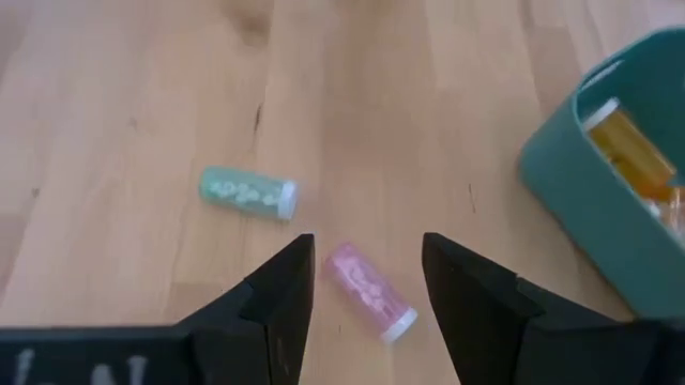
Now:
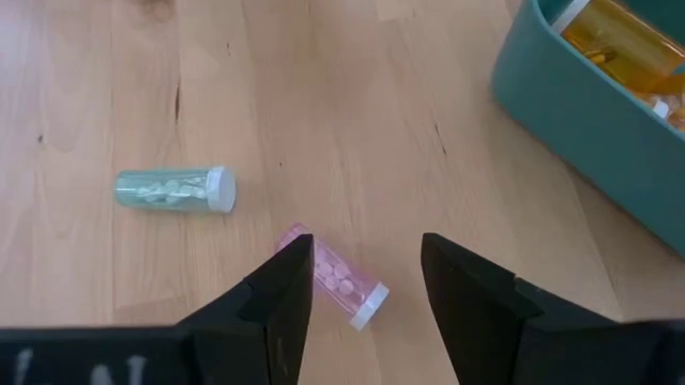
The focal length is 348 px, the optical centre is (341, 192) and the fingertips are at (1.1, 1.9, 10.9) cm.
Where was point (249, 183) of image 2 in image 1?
[308, 200]
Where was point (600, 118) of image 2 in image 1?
[608, 205]
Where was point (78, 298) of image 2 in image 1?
[142, 271]
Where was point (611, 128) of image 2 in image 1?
[614, 215]
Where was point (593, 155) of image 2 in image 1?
[594, 233]
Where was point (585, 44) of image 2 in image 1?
[604, 146]
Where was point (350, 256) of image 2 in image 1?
[385, 278]
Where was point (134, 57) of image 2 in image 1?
[226, 71]
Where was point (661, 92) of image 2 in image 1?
[655, 198]
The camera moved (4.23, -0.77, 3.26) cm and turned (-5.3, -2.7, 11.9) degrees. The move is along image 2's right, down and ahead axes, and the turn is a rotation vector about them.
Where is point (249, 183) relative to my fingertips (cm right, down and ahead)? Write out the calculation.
Match in image 1: (308, 200)
Lens distortion: small
Corrected for the turn = (308, 200) rotated by (5.3, 2.7, -11.9) degrees = (323, 173)
Disparity in x = 323 − 249 = 74 px
Pixels from centre = 323 − 341 = -18 px
Depth = (focal length × move right − pixels from centre × move ahead) / disparity = (348 × 4.23 − (-18) × 3.26) / 74 = (1472.04 − (-58.68)) / 74 = 1530.72 / 74 = 20.7 cm
Right of the camera = (x − centre x) × depth / focal length = (249 − 341) × 20.7 / 348 = -5.5 cm
Down from the camera = (y − centre y) × depth / focal length = (183 − 192) × 20.7 / 348 = -0.5 cm
Offset = (right, down, depth) − fingertips = (-5.5, -0.5, 20.7) − (1.1, 1.9, 10.9) = (-6.6, -2.4, 9.8) cm
Between the fingers? no
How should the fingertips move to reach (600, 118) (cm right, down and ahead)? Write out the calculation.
Match in image 1: (608, 205)
Lens distortion: small
Corrected for the turn = (608, 205) rotated by (5.3, 2.7, -11.9) degrees = (631, 113)
Disparity in x = 631 − 600 = 31 px
Pixels from centre = 631 − 341 = 290 px
Depth = (focal length × move right − pixels from centre × move ahead) / disparity = (348 × 4.23 − 290 × 3.26) / 31 = (1472.04 − 945.4) / 31 = 526.64 / 31 = 17.0 cm
Right of the camera ≈ 12.9 cm
Down from the camera ≈ -3.6 cm
Offset = (right, down, depth) − fingertips = (12.9, -3.6, 17.0) − (1.1, 1.9, 10.9) = (11.8, -5.5, 6.1) cm
Between the fingers? no
